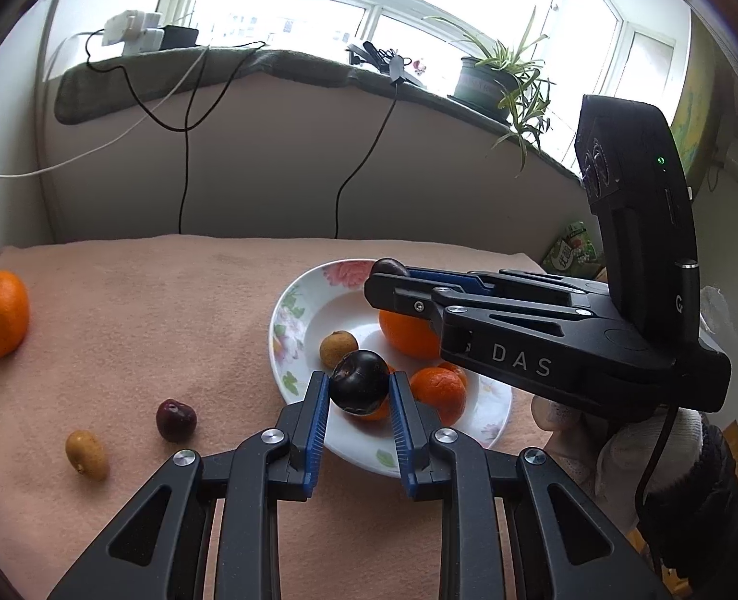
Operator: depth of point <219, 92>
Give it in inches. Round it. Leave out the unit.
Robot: 10
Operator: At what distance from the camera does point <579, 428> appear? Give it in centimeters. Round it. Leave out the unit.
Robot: 9
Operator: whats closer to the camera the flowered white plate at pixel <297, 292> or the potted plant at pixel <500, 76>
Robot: flowered white plate
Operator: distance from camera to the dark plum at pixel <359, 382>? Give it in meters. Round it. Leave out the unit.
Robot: 0.11
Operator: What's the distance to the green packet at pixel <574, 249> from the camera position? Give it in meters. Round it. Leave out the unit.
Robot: 0.69
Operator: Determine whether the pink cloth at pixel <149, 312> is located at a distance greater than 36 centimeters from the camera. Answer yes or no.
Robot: No
